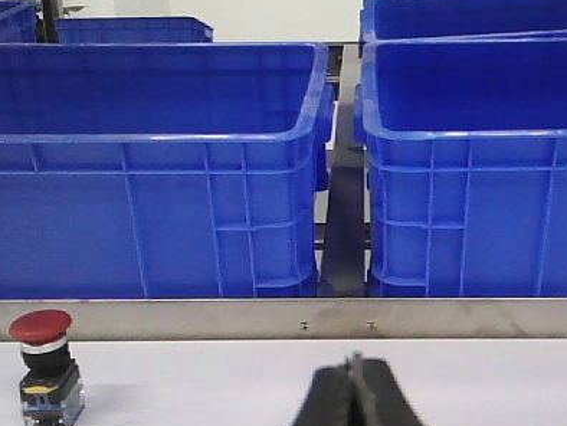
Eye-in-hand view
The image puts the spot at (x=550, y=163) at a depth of 51.9 cm.
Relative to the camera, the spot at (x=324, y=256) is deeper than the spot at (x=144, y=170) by 9.1 cm.
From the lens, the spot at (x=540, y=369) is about 52.6 cm away.
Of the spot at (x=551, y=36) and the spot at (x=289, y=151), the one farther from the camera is the spot at (x=551, y=36).
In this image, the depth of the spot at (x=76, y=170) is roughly 56.6 cm.
